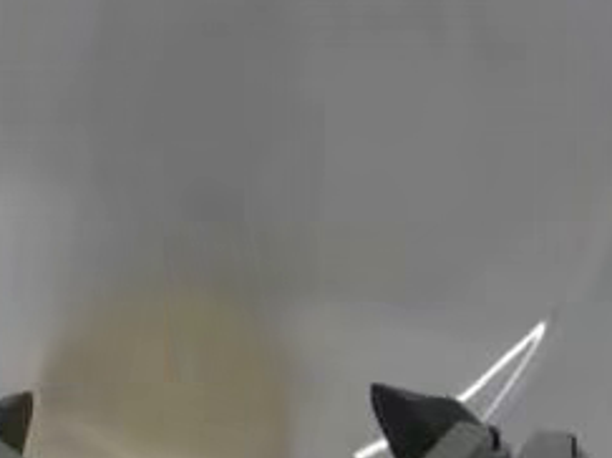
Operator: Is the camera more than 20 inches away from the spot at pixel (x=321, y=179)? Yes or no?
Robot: No
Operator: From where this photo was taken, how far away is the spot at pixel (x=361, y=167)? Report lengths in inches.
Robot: 11 inches
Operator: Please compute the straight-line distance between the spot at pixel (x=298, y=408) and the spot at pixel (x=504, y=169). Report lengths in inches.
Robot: 4 inches
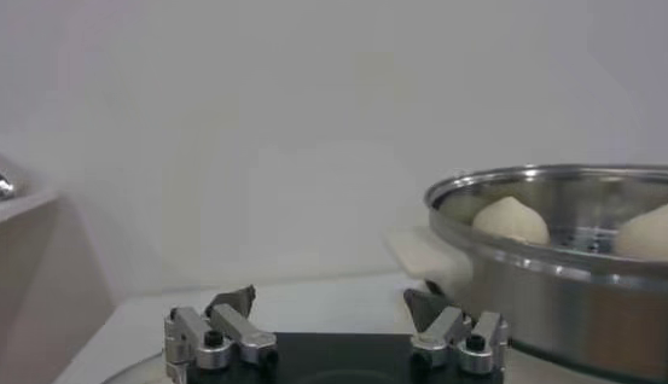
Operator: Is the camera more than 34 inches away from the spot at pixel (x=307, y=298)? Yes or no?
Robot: No
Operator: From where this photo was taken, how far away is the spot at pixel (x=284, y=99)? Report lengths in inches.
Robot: 25 inches
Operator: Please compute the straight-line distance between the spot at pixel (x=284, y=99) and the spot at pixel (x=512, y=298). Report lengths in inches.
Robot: 19 inches
